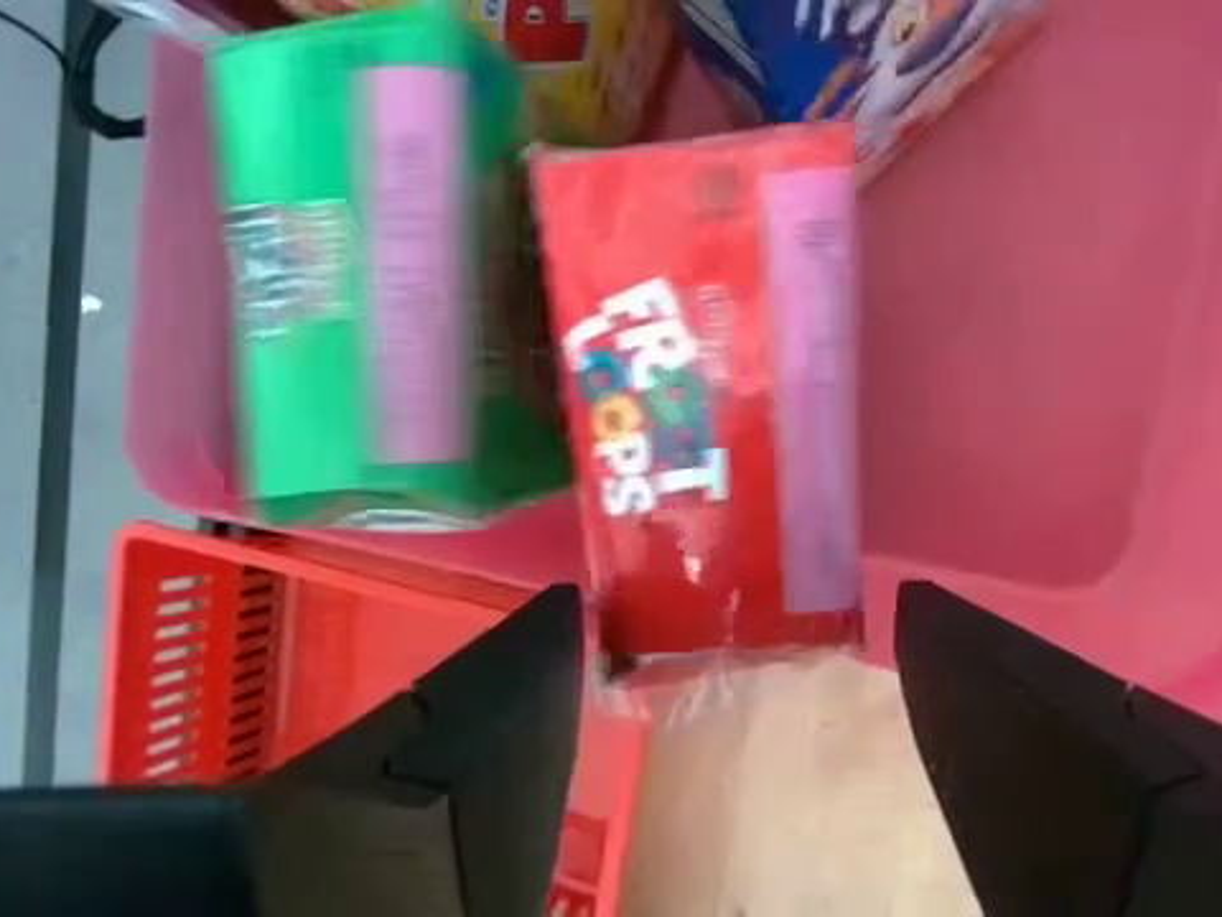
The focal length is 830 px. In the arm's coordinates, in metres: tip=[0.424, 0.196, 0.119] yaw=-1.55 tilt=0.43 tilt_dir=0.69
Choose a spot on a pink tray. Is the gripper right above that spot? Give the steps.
Pink tray: pixel (1111, 334)
Going straight down, the gripper lands at: (734, 610)
Gap right in the image ≈ 0.070 m
Gap up in the image ≈ 0.050 m
Image right, in the arm's axes = (cos(yaw), sin(yaw)) = (cos(-1.55), sin(-1.55)) = (0.021, -1.000)
Image up, in the arm's axes = (-sin(yaw), cos(yaw)) = (1.000, 0.021)
Move = gap right × image right + gap up × image up = 0.070 × (0.021, -1.000) + 0.050 × (1.000, 0.021) = (0.051, -0.069) m
New position = tip + move = (0.424, 0.196) + (0.051, -0.069) = (0.475, 0.127) m
Length of the move = √(0.051² + (-0.069)²) = 0.086 m
Lined up (within 0.02 m)? 0.086 ≥ 0.02, so no
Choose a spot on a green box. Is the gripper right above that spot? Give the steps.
Green box: pixel (360, 266)
Going straight down, the gripper lands at: (734, 610)
Gap right in the image ≈ -0.039 m
Gap up in the image ≈ 0.044 m
Image right, in the arm's axes = (cos(yaw), sin(yaw)) = (cos(-1.55), sin(-1.55)) = (0.021, -1.000)
Image up, in the arm's axes = (-sin(yaw), cos(yaw)) = (1.000, 0.021)
Move = gap right × image right + gap up × image up = -0.039 × (0.021, -1.000) + 0.044 × (1.000, 0.021) = (0.043, 0.040) m
New position = tip + move = (0.424, 0.196) + (0.043, 0.040) = (0.467, 0.236) m
Length of the move = √(0.043² + 0.040²) = 0.059 m
Lined up (within 0.02 m)? 0.059 ≥ 0.02, so no
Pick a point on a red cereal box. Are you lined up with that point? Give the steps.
Red cereal box: pixel (716, 411)
Going straight down, the gripper lands at: (734, 610)
Gap right in the image ≈ 0.001 m
Gap up in the image ≈ 0.026 m
Image right, in the arm's axes = (cos(yaw), sin(yaw)) = (cos(-1.55), sin(-1.55)) = (0.021, -1.000)
Image up, in the arm's axes = (-sin(yaw), cos(yaw)) = (1.000, 0.021)
Move = gap right × image right + gap up × image up = 0.001 × (0.021, -1.000) + 0.026 × (1.000, 0.021) = (0.026, 0.000) m
New position = tip + move = (0.424, 0.196) + (0.026, 0.000) = (0.450, 0.196) m
Length of the move = √(0.026² + 0.000²) = 0.026 m
Lined up (within 0.02 m)? 0.026 ≥ 0.02, so no
